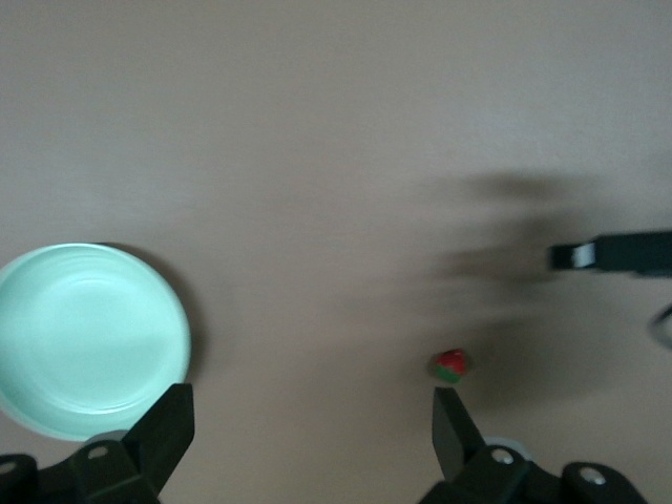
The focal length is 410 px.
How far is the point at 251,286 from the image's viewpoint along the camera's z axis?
16.78 inches

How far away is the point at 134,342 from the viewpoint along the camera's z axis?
417 millimetres

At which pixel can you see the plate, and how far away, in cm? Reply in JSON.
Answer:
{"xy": [89, 336], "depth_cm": 41.4}

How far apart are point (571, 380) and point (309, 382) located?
0.30m

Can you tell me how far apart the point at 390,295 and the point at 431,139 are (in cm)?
17.1

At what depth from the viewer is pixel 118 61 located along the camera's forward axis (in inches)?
15.40

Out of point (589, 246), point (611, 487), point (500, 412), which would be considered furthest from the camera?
point (500, 412)

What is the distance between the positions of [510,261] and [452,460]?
0.36m

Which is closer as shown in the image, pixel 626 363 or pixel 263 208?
pixel 263 208

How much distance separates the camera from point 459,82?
420 millimetres

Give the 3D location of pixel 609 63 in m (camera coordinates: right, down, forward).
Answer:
(0.288, -0.206, 0.430)

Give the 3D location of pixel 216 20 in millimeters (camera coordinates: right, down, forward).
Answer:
(-120, -231, 394)

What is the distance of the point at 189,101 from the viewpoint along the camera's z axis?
1.315 ft

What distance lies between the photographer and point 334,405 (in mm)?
448

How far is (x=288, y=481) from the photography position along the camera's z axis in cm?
45.4

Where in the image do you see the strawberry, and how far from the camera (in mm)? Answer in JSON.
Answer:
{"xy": [452, 363], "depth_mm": 432}

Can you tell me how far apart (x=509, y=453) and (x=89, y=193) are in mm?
433

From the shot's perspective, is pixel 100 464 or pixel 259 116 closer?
pixel 100 464

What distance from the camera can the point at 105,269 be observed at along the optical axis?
406 millimetres
